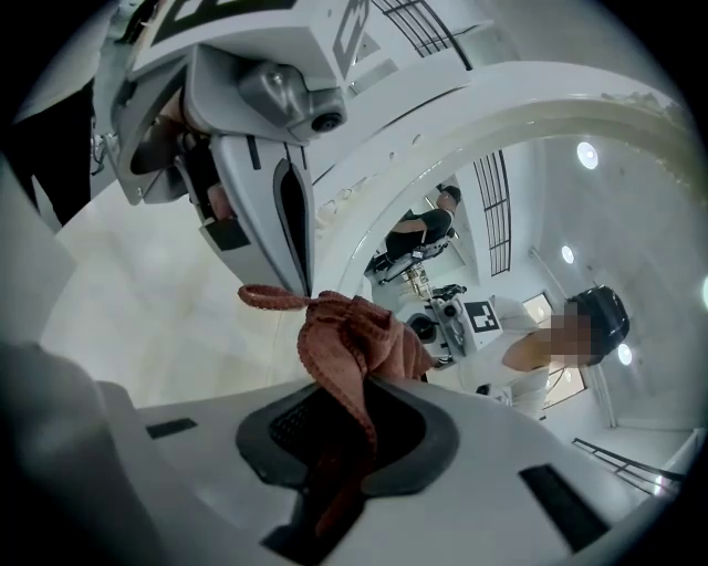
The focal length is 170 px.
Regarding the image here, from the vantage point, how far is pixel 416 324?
0.806 ft

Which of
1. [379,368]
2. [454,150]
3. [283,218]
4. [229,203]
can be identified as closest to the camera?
[229,203]

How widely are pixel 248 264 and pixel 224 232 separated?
0.020 metres

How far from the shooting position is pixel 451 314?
0.747 feet

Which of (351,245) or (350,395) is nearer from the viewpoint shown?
(350,395)

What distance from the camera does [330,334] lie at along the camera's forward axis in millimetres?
94

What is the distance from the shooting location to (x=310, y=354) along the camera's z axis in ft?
0.250

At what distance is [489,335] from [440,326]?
7.6 centimetres

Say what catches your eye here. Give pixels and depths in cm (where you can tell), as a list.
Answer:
- cloth (354, 337): 9.9 cm
- glass (498, 222)

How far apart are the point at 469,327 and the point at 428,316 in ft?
0.205

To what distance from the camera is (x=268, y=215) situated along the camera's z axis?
6.6cm

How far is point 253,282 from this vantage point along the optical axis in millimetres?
86

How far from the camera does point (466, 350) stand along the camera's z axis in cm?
21.1

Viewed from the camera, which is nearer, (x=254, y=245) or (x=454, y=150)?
(x=254, y=245)

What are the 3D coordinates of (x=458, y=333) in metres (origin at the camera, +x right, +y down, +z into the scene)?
(0.154, 0.068, 0.217)

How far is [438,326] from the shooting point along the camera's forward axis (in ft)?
0.769

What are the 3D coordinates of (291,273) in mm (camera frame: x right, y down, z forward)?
(-35, -8, 90)

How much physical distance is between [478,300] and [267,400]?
302 mm
